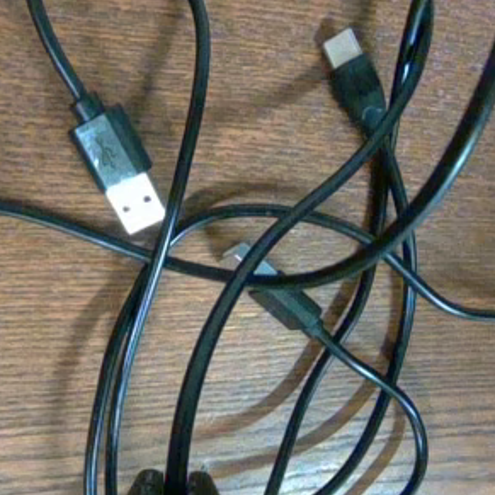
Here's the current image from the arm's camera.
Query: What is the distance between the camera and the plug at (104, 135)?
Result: approximately 13.6 cm
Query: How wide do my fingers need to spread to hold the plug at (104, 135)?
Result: approximately 1.5 cm
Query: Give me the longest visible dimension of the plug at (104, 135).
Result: approximately 3.6 cm
